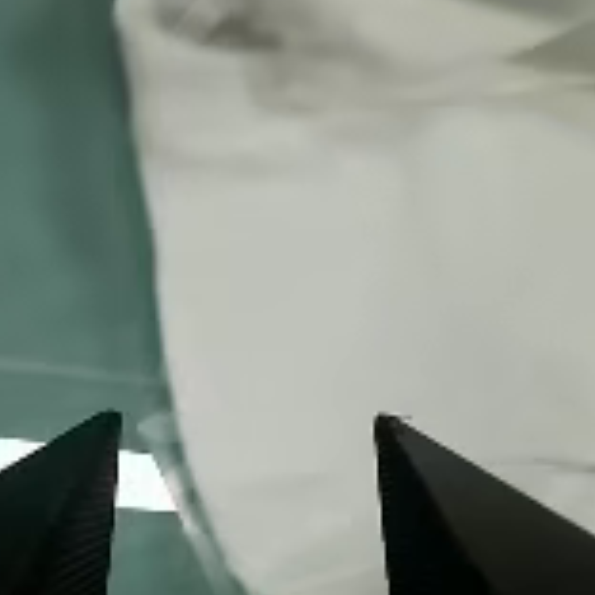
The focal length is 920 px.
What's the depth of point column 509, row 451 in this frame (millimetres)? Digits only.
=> 395
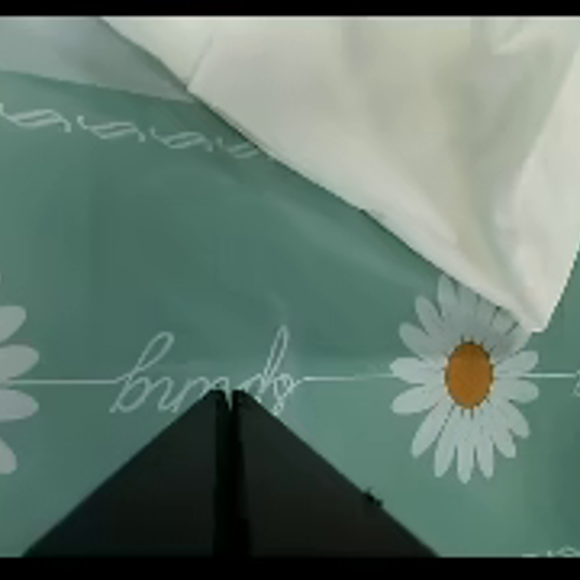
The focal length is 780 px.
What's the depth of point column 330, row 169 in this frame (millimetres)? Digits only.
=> 403
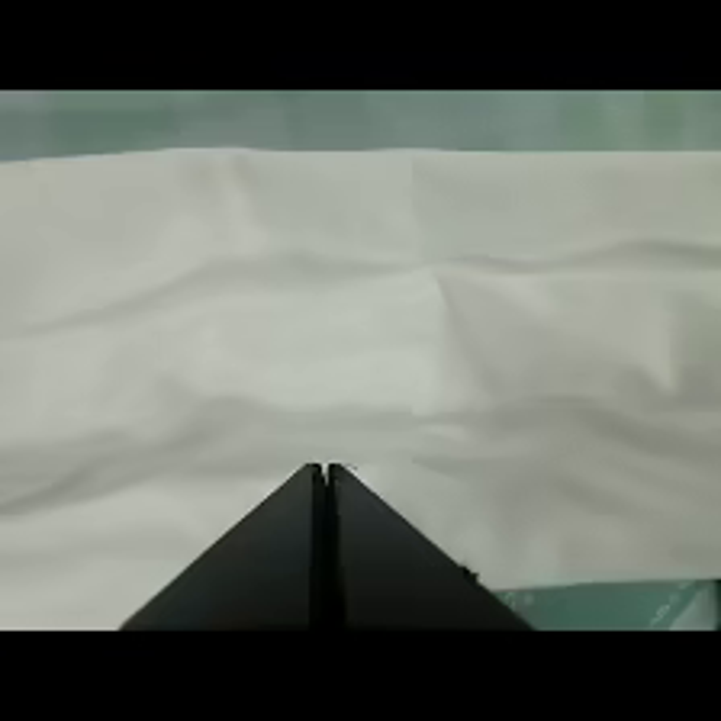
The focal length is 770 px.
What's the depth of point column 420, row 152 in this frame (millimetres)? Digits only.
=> 315
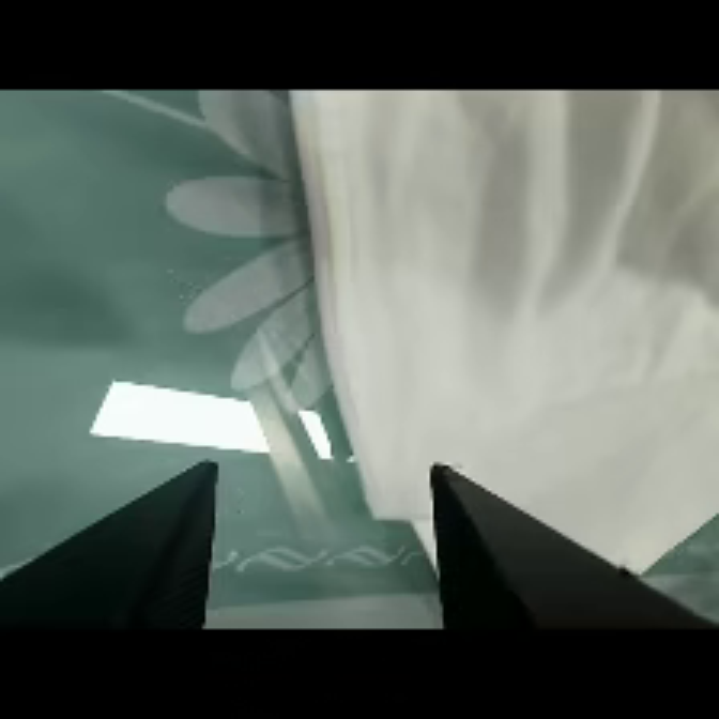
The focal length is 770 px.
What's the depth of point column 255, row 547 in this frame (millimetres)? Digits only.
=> 239
